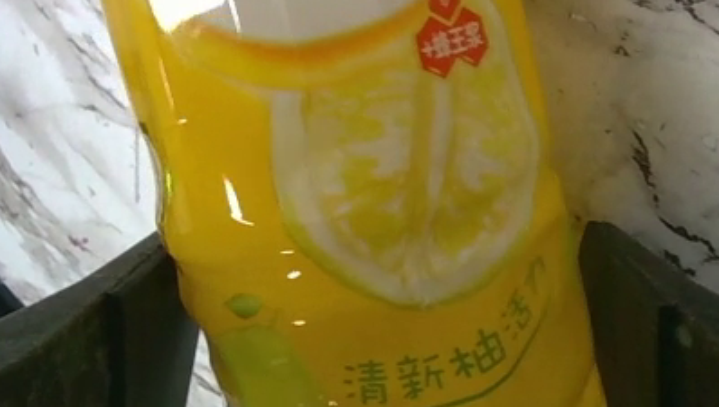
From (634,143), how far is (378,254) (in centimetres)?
6.1

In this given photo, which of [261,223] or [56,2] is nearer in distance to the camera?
[261,223]

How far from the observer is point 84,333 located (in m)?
0.097

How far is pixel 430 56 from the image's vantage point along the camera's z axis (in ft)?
0.321

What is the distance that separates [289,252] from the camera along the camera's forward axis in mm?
102

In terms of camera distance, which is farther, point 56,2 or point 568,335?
point 56,2

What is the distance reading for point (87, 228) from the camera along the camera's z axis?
11.66 inches

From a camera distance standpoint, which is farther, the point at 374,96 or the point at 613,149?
the point at 613,149

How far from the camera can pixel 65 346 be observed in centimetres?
9.3

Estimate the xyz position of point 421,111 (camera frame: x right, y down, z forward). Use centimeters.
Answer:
(0.8, -1.2, 9.9)

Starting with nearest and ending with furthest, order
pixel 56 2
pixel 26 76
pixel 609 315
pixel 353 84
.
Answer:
pixel 353 84 < pixel 609 315 < pixel 56 2 < pixel 26 76

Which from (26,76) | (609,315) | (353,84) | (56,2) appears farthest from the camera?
(26,76)

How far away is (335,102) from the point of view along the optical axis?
97mm

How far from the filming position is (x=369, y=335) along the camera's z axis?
0.105m

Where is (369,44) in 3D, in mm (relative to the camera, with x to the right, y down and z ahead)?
(1, -20, 96)

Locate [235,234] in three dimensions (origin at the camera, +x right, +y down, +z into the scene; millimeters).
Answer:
(-16, 4, 103)

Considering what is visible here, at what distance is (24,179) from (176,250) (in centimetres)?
22.8

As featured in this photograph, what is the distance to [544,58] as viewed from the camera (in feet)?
0.465

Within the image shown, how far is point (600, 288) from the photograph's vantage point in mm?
130

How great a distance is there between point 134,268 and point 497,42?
0.062m

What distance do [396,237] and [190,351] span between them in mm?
51
